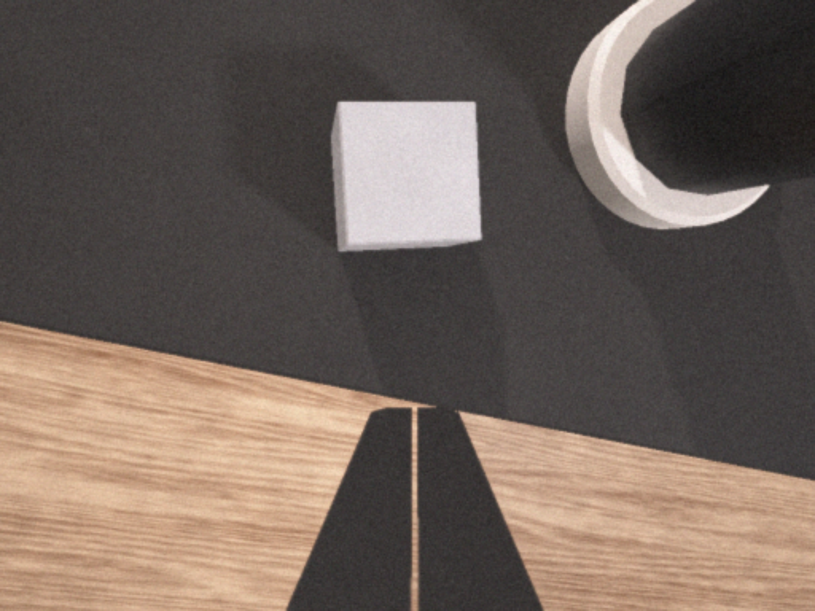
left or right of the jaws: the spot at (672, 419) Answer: The answer is right.
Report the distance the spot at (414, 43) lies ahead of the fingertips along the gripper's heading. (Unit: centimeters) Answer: 15 centimeters from the fingertips.
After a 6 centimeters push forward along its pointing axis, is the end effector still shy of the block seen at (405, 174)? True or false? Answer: True.
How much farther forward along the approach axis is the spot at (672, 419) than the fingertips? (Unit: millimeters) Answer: Close to 109 millimeters.
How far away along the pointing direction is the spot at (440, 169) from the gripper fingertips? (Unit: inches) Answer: 4 inches or so.
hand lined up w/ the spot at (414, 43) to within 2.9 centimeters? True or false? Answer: False.
